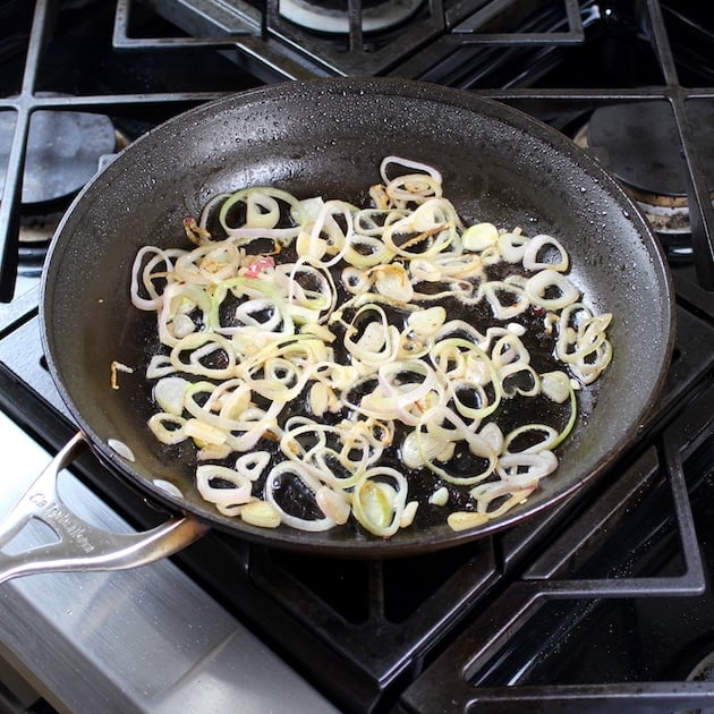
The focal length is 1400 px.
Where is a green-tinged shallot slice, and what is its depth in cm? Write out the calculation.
Position in the image: (380, 500)
Endpoints: (376, 535), (382, 466)
Size in pixels = sqrt((382 - 376)**2 + (535 - 466)**2) = 69 px
Physical size ~ 3.1 cm
Depth = focal length * physical size / size in pixels = 1400 * 3.1 / 69 = 62.9 cm
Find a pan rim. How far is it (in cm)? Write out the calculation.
Position in the image: (402, 91)
Endpoints: (44, 331), (665, 268)
Size in pixels = sqrt((665 - 44)**2 + (331 - 268)**2) = 624 px
Physical size ~ 31.1 cm
Depth = focal length * physical size / size in pixels = 1400 * 31.1 / 624 = 69.8 cm
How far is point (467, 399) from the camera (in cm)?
67.7
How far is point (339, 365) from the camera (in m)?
0.684
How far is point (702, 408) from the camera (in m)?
0.674
